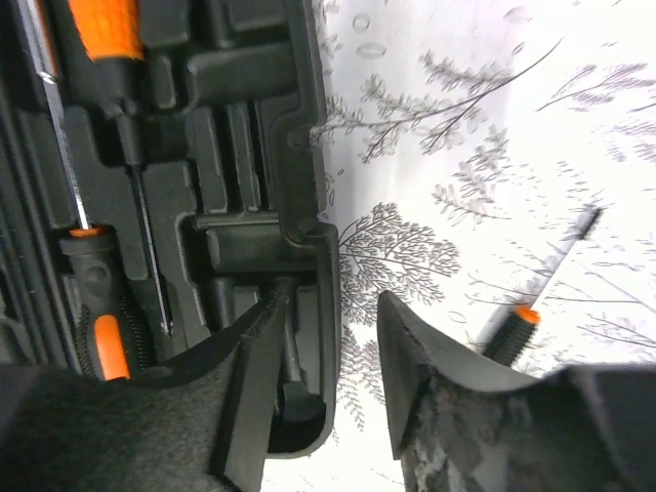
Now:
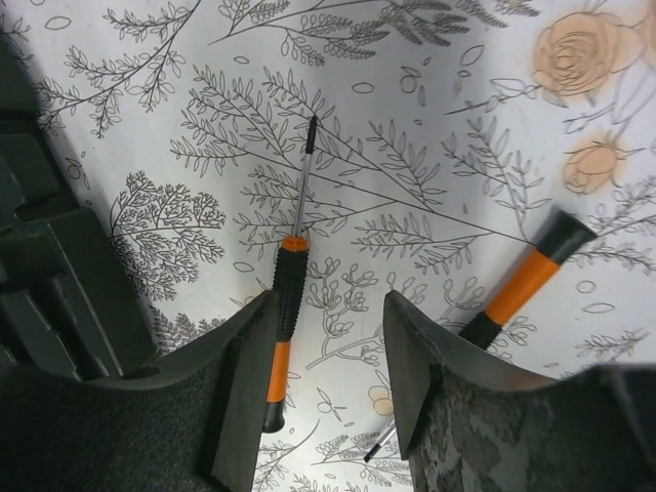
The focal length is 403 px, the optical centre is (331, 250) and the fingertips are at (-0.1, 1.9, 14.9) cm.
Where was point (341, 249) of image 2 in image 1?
[563, 329]
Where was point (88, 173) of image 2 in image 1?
[337, 191]
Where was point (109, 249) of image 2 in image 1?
[339, 268]
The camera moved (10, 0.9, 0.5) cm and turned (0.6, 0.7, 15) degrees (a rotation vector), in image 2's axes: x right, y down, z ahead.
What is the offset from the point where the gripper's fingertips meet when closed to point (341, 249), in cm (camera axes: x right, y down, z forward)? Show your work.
Same point in image 1: (563, 329)
Lens distortion: small
With the camera's turn undone = (563, 329) rotated by (-0.6, -0.7, -15) degrees = (570, 271)
Shift in x = 570 - 341 = 229 px
Pixels from centre = 570 - 331 = 239 px
Depth = (focal length * move right - pixels from centre * move ahead) / shift = (403 * 10 - 239 * 0.5) / 229 = (4030 - 119.5) / 229 = 3910.5 / 229 = 17.1 cm
Right of the camera = (x - centre x) * depth / focal length = (341 - 331) * 17.1 / 403 = 0.4 cm
Down from the camera = (y - centre y) * depth / focal length = (249 - 250) * 17.1 / 403 = 0.0 cm
From the fingertips = (right, down, depth) - fingertips = (0.4, 0.0, 17.1) - (-0.1, 1.9, 14.9) = (0.5, -1.9, 2.2) cm
Would the fingertips close on that exact spot? no
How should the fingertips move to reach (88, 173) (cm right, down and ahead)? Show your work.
Same point in image 1: (337, 191)
Lens distortion: small
With the camera's turn undone = (337, 191) rotated by (-0.6, -0.7, -15) degrees = (317, 196)
Shift in x = 317 - 88 = 229 px
Pixels from centre = 317 - 331 = -14 px
Depth = (focal length * move right - pixels from centre * move ahead) / shift = (403 * 10 - (-14) * 0.5) / 229 = (4030 - (-7)) / 229 = 4037 / 229 = 17.6 cm
Right of the camera ≈ -10.8 cm
Down from the camera ≈ -3.4 cm
From the fingertips = (right, down, depth) - fingertips = (-10.8, -3.4, 17.6) - (-0.1, 1.9, 14.9) = (-10.7, -5.3, 2.7) cm
Would the fingertips close on that exact spot? no
